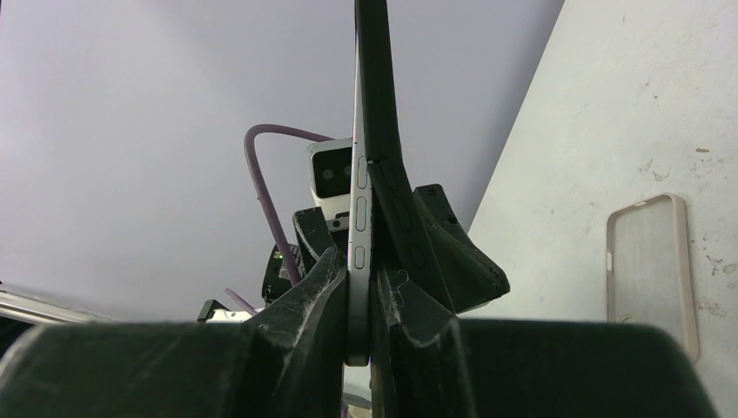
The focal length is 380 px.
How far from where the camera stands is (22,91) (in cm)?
66.5

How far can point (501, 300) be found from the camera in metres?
0.563

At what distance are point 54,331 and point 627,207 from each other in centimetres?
45.9

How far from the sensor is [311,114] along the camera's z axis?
0.721m

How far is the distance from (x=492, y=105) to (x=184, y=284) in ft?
2.362

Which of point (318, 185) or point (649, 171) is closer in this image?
point (318, 185)

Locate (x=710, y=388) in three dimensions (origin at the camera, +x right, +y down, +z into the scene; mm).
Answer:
(248, 130, 270)

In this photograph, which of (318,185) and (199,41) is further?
(199,41)

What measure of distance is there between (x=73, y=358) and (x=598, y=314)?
0.450 meters

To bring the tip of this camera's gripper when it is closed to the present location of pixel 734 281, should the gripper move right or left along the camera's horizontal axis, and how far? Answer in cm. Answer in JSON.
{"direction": "right", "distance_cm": 27.5}

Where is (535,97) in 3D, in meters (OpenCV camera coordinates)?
(0.298, -0.194, 0.660)

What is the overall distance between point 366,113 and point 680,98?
0.400 m

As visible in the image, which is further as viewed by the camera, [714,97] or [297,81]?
[297,81]

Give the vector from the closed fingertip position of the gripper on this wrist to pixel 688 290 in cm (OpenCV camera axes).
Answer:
(26.4, 4.8, 15.2)

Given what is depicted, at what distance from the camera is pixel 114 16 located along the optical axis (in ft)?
2.130

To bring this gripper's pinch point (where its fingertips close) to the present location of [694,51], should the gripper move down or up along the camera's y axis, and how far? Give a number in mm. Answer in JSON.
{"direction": "up", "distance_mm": 174}

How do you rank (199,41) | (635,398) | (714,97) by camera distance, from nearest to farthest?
(635,398) → (714,97) → (199,41)

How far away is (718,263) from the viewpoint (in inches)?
11.42

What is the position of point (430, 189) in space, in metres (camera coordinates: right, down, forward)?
(0.050, -0.015, 0.295)

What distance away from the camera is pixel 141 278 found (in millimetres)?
767

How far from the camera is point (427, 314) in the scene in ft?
0.265

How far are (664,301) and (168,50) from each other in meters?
0.792

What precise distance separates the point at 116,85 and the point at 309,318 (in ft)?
2.564

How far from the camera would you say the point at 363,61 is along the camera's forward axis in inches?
5.25

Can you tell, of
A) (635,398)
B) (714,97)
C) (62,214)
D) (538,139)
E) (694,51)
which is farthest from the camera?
(62,214)

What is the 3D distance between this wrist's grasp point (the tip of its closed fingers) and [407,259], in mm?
26

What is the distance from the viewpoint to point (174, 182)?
28.58 inches
